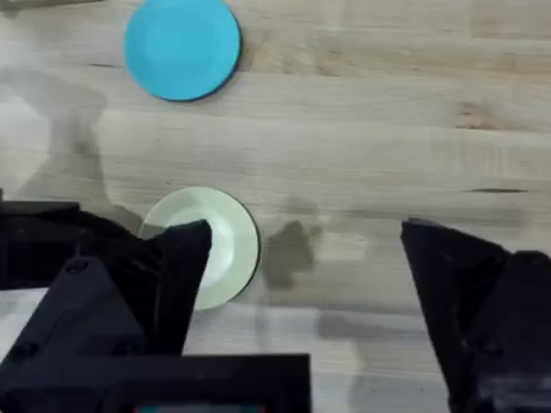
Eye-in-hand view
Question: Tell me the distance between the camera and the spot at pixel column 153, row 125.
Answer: 42.0cm.

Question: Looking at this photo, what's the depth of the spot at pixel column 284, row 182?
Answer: 40.3cm.

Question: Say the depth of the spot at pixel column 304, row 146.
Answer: 40.3cm.

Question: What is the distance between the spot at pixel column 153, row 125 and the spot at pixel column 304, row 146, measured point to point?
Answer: 15.0cm.

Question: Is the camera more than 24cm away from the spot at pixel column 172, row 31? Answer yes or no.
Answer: Yes.

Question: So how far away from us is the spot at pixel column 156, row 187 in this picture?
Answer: 41.6cm.

